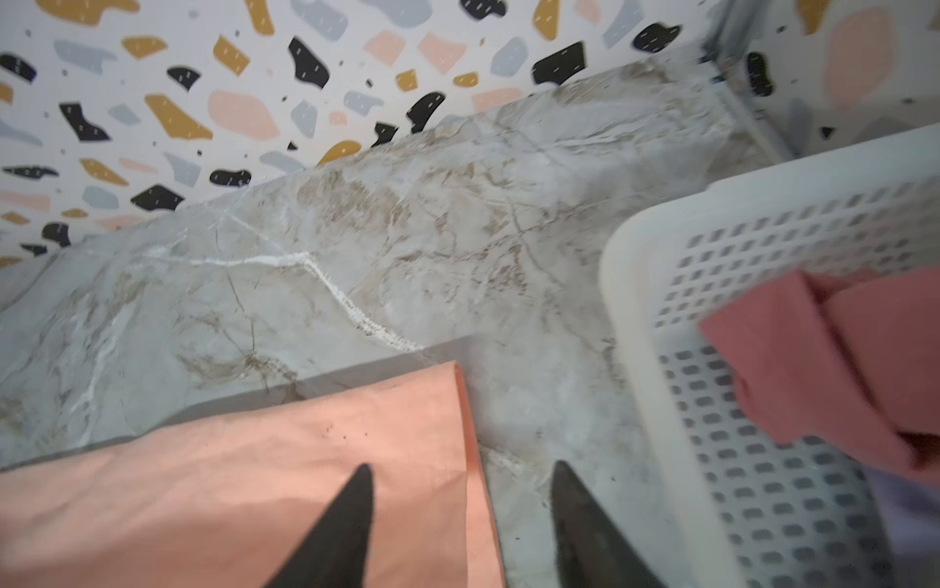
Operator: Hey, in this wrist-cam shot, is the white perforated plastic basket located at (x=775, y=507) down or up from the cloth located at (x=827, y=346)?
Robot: down
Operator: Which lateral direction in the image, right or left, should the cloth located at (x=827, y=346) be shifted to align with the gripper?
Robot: left
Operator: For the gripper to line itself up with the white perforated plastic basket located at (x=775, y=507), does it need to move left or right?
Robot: right
